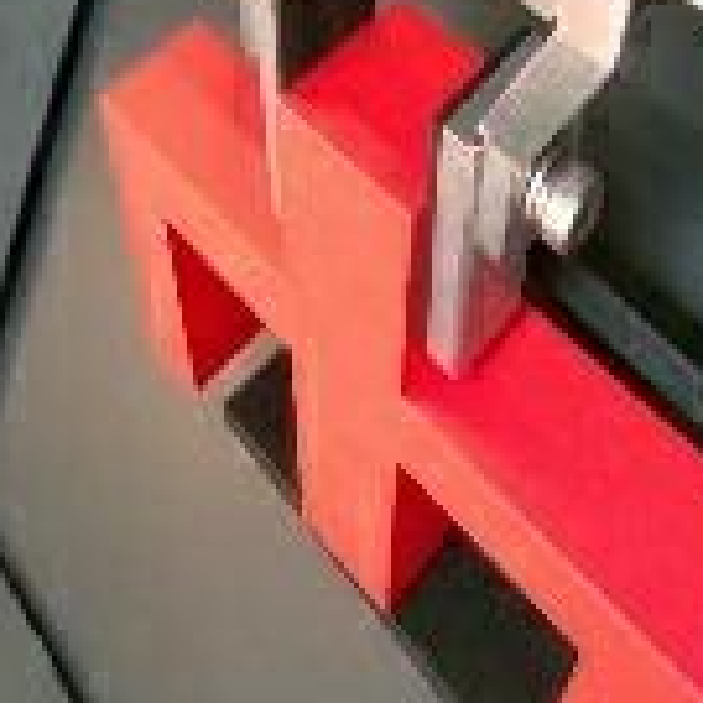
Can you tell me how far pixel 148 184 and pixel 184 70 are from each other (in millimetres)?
22

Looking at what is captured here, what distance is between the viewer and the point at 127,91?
7.46 inches

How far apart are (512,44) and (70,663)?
0.973 ft

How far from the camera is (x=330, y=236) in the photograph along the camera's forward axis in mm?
138

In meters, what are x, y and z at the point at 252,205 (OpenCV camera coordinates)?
(-0.020, -0.022, 0.169)

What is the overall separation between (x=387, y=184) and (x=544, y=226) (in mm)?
25

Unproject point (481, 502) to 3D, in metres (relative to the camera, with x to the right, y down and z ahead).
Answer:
(0.022, 0.019, 0.138)

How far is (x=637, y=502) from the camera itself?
5.30 inches

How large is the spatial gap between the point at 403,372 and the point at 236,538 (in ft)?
0.53

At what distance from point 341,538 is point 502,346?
64 mm

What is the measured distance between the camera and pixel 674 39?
20.0 centimetres

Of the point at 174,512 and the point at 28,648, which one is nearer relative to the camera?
the point at 174,512

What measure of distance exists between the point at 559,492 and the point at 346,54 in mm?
66

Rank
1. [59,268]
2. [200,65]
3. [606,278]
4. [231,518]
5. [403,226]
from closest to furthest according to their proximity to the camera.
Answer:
[403,226] < [606,278] < [200,65] < [231,518] < [59,268]

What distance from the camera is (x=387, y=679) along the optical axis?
0.819ft

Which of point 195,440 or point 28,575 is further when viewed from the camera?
point 28,575

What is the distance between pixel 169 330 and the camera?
8.62 inches

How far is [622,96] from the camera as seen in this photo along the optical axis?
0.681 feet

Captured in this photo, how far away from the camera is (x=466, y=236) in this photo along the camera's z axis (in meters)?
0.12

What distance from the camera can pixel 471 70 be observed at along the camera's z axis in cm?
13.9

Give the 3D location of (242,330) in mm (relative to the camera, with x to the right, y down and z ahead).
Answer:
(-31, -4, 232)

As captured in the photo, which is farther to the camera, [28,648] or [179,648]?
[28,648]

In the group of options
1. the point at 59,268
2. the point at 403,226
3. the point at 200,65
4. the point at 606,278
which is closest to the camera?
the point at 403,226
